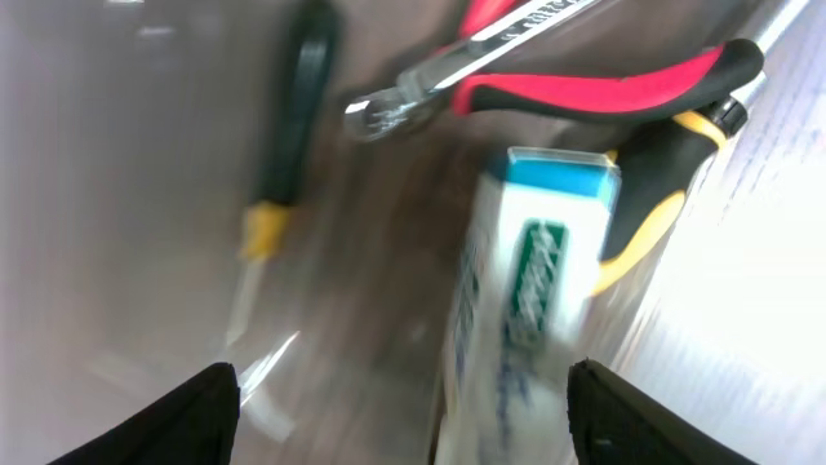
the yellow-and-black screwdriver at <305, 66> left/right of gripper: left
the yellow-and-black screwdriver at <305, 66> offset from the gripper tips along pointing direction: 3.9 in
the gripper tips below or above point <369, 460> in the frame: above
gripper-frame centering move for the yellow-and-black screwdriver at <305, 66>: 1.6 in to the left, 2.3 in up
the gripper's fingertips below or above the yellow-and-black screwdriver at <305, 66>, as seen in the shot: below
